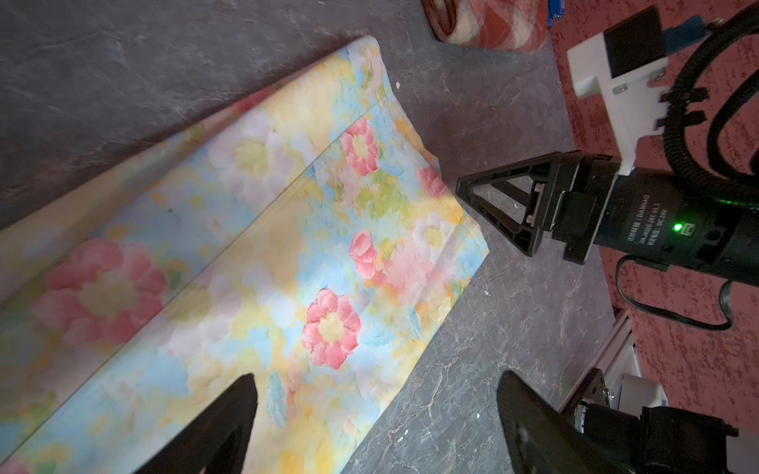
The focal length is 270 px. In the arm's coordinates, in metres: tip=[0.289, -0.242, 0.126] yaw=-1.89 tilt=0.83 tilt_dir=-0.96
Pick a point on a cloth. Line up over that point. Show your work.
Cloth: pixel (291, 262)
Where the gripper would land: (289, 340)
Offset right in the image ≈ -0.002 m
Offset up in the image ≈ 0.049 m
Image right, in the arm's axes = (cos(yaw), sin(yaw)) = (cos(-1.89), sin(-1.89)) = (-0.314, -0.949)
Image up, in the arm's axes = (-sin(yaw), cos(yaw)) = (0.949, -0.314)
Move = offset right × image right + offset up × image up = -0.002 × (-0.314, -0.949) + 0.049 × (0.949, -0.314) = (0.047, -0.013) m
New position = tip + move = (0.289, -0.242) + (0.047, -0.013) = (0.336, -0.255) m
Distance to move = √(0.047² + (-0.013)²) = 0.049 m
Already lined up (within 0.02 m)? 0.049 ≥ 0.02, so no
